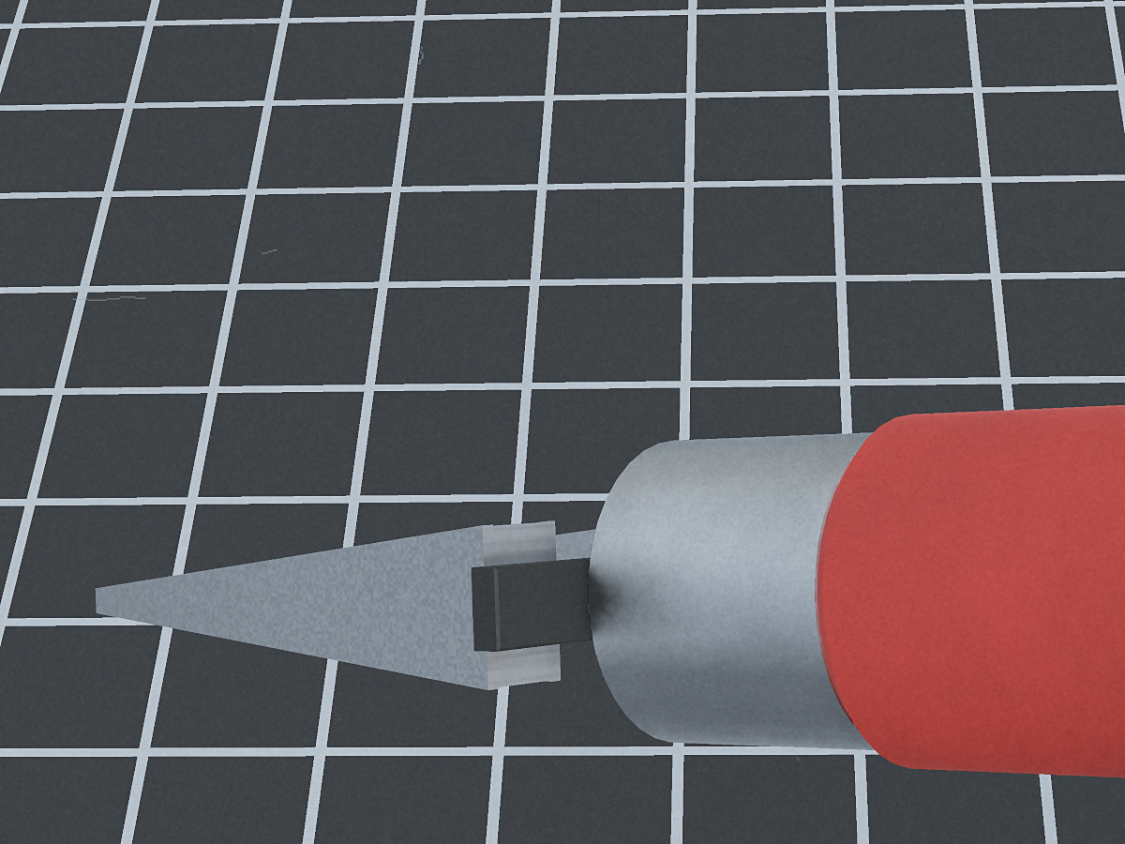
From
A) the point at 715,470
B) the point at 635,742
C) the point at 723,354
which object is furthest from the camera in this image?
the point at 723,354

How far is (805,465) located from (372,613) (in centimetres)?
8.5

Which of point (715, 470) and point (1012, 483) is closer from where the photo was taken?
point (1012, 483)

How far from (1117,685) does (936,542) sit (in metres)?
0.038

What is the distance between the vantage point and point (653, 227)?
1.024 m

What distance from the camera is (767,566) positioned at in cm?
49.9

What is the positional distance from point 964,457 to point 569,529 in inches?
17.34

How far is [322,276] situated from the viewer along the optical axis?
39.95 inches

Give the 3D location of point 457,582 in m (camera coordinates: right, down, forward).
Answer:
(-0.019, 0.028, 0.515)

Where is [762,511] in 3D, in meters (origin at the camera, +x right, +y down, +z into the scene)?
(0.035, 0.015, 0.504)

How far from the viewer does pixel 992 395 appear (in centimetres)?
95.2

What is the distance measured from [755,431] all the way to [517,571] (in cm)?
44.5

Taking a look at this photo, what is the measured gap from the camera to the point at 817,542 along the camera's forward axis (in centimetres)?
49.4

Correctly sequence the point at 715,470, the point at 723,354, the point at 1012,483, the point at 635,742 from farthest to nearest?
the point at 723,354 > the point at 635,742 > the point at 715,470 > the point at 1012,483

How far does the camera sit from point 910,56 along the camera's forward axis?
3.570 ft

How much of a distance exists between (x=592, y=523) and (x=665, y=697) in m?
0.400

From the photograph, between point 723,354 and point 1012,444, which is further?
point 723,354

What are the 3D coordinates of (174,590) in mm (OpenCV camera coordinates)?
(-76, 33, 575)

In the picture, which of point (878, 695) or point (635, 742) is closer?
point (878, 695)

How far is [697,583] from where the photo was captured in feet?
1.666

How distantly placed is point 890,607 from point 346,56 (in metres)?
0.664

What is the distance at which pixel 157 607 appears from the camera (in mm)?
579

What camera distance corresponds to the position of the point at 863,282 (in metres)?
0.996
